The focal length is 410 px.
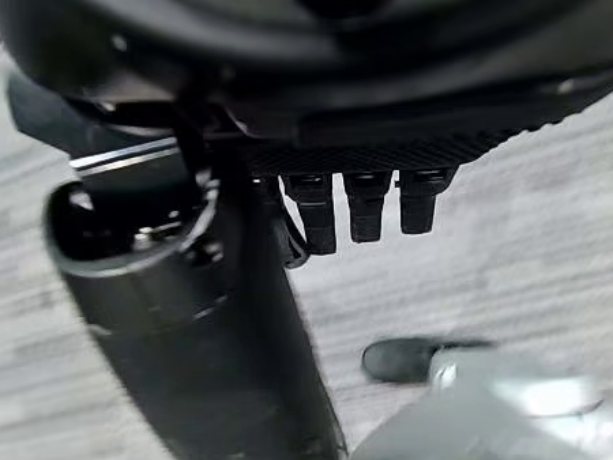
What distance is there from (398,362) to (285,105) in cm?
55.8

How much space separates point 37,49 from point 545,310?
600 mm

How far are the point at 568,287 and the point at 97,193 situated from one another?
0.596m

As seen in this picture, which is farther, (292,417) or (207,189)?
(292,417)

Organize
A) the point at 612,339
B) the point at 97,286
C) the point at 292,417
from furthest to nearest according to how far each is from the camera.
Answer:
the point at 612,339 → the point at 292,417 → the point at 97,286

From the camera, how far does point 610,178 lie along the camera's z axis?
1.720 feet

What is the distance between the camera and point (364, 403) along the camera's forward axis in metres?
0.587

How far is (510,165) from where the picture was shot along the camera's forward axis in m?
0.564

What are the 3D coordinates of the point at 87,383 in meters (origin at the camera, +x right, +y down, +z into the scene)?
(-0.406, 0.285, 0.761)

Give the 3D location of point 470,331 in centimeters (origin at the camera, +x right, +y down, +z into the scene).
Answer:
(22.6, 13.9, 55.2)

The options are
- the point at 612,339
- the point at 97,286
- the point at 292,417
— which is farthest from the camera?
the point at 612,339

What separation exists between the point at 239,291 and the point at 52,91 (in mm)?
37

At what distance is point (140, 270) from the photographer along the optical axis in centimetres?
6.1

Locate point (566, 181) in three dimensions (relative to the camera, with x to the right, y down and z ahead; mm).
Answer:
(340, -63, 540)

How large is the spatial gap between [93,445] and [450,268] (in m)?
0.709

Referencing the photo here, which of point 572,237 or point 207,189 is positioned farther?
point 572,237

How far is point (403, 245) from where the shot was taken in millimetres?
596

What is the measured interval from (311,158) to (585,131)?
1.971 feet

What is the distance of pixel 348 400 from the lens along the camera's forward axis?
597 millimetres

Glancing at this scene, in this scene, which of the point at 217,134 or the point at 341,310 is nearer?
the point at 217,134

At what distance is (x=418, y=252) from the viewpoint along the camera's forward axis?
1.929ft

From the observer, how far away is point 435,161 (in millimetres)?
76

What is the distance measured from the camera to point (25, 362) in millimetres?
822
